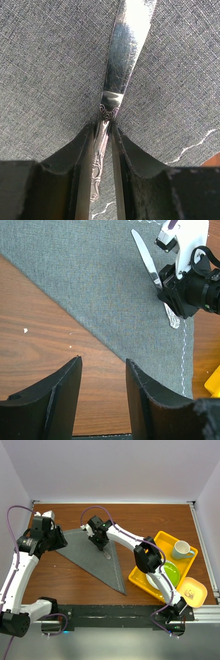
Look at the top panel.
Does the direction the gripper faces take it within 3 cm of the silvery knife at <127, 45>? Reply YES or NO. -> NO.
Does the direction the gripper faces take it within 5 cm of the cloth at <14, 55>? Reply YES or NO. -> NO.
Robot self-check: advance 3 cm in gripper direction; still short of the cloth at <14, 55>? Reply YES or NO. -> NO.
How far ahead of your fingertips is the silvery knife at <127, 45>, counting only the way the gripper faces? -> 0.021 m along the approach axis.
